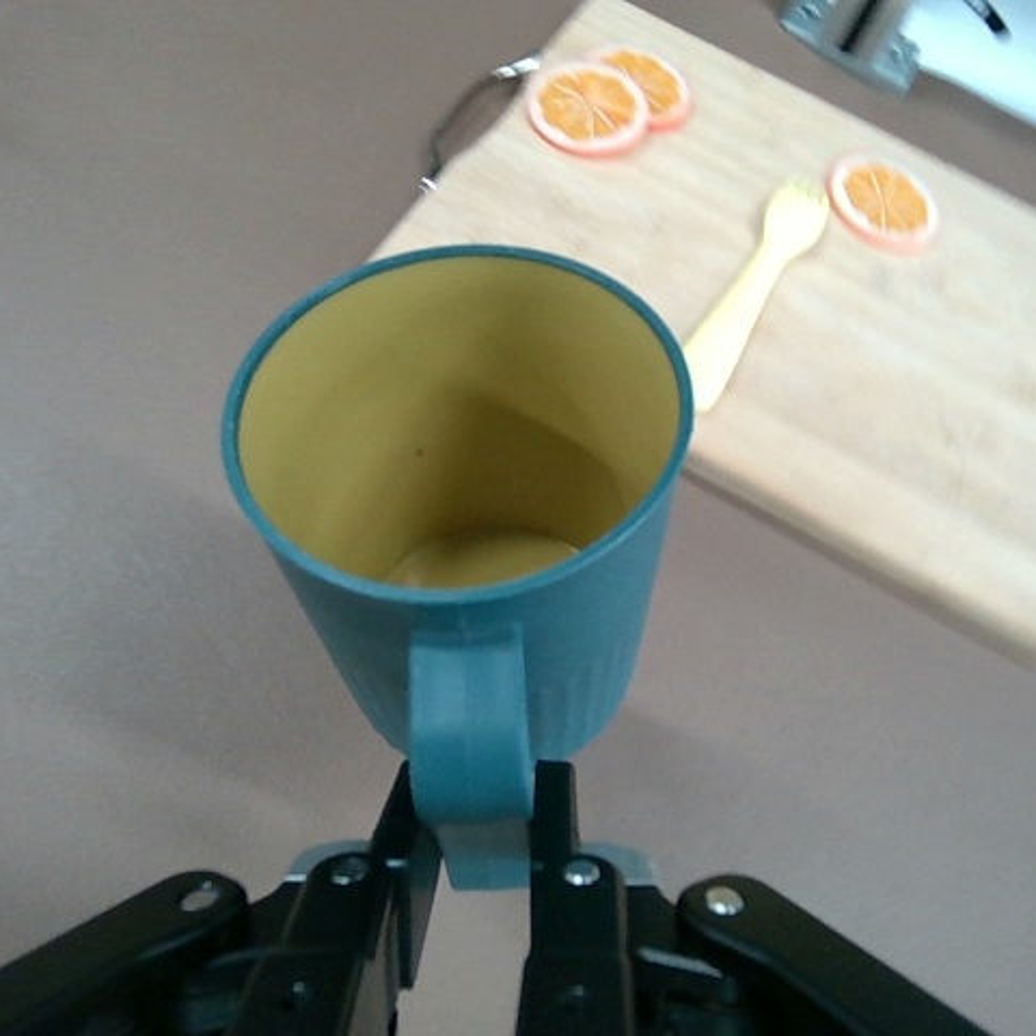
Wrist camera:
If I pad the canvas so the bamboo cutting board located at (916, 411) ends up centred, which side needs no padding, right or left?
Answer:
left
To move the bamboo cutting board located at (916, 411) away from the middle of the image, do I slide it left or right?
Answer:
right
